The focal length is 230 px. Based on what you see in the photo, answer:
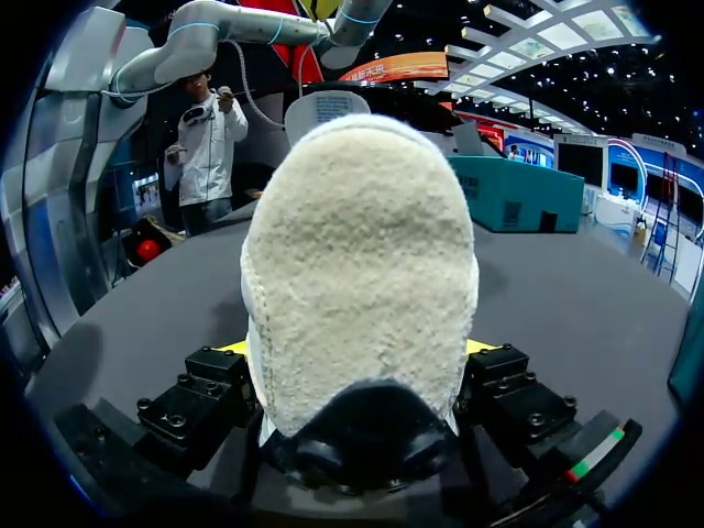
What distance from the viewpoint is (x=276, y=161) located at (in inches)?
92.10

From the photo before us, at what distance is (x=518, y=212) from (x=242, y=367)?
1.553 ft

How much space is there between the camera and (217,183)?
1.180 meters

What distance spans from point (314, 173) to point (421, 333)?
0.048m

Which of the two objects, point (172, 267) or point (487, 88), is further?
point (487, 88)

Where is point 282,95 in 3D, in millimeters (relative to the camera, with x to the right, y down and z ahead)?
(-867, -1836, 2159)

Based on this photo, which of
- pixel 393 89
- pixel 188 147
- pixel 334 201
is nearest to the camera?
pixel 334 201

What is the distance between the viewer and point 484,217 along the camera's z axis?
41.4cm

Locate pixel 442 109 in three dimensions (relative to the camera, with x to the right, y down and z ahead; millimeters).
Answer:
(1011, -1693, 2238)

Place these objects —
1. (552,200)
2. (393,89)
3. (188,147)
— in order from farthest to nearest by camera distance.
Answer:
(393,89)
(188,147)
(552,200)

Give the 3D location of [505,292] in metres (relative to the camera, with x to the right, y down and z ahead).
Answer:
(0.150, 0.039, 0.200)

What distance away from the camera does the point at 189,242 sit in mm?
370

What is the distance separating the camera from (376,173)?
5.4cm

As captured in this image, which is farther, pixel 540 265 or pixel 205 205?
pixel 205 205

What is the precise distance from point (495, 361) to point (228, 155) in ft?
5.156

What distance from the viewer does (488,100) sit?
170.06 inches

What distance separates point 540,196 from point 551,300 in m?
0.294

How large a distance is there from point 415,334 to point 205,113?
63.42 inches

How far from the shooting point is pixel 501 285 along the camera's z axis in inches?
8.39

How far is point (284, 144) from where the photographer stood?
228.6cm

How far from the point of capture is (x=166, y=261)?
288 mm

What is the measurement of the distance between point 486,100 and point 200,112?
6.201 m

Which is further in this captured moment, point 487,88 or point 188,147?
point 487,88
